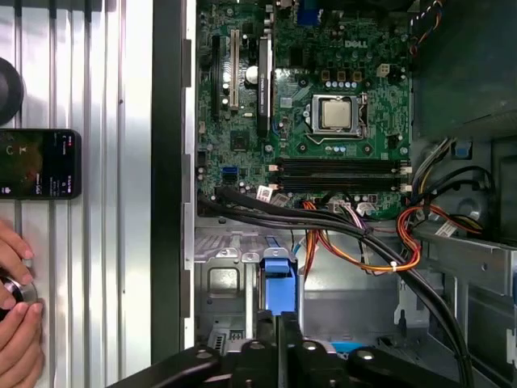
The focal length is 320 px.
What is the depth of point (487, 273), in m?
0.25
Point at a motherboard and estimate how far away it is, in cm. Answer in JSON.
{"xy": [304, 86], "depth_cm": 36.3}
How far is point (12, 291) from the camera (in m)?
0.35
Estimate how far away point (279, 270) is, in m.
0.22
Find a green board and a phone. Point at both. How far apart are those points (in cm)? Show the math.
Green board: pixel (381, 42), depth ≈ 36.4 cm
Phone: pixel (40, 159), depth ≈ 35.7 cm
Difference in the image plane ≈ 41.1 cm
Depth difference = 36.4 − 35.7 = 0.7 cm
Total distance = √(difference in the image plane² + depth difference²) = √(41.1² + 0.7²) = 41.1 cm
